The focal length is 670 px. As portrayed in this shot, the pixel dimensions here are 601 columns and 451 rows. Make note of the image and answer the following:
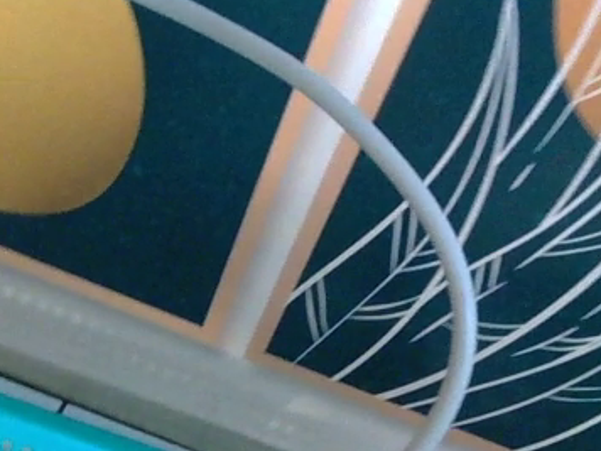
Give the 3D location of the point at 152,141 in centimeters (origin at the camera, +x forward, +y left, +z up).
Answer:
(35.4, 7.8, 4.4)

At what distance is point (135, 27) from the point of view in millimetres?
324

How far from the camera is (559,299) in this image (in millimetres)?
361

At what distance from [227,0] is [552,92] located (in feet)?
0.508

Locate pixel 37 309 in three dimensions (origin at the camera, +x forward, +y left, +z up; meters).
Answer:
(0.428, 0.170, -0.055)

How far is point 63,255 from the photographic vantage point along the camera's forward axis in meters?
0.403

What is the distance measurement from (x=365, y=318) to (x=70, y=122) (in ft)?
0.645

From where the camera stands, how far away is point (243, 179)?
1.170 ft

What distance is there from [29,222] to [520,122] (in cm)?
27.9

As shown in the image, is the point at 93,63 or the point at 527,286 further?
the point at 527,286

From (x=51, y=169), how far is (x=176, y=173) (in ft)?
0.240

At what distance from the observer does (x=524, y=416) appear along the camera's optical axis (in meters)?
0.406

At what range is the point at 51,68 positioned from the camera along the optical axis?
1.124ft

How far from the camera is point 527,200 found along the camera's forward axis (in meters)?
0.336

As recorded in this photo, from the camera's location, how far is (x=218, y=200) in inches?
14.40

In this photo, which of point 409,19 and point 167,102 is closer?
point 409,19

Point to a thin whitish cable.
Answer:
[444, 240]

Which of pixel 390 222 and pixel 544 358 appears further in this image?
pixel 544 358
